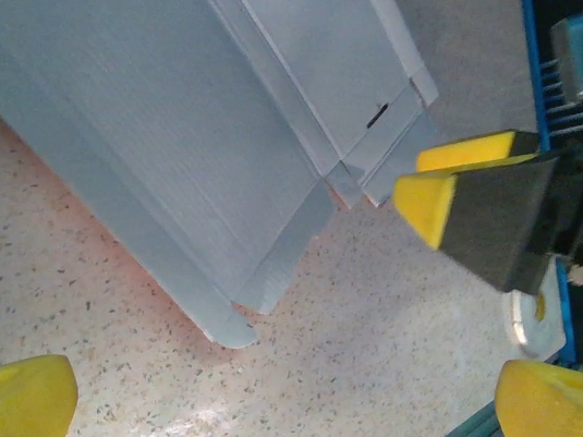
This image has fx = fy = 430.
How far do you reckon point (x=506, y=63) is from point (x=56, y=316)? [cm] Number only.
61.9
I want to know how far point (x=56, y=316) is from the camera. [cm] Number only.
20.2
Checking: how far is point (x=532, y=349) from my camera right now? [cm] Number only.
53.7
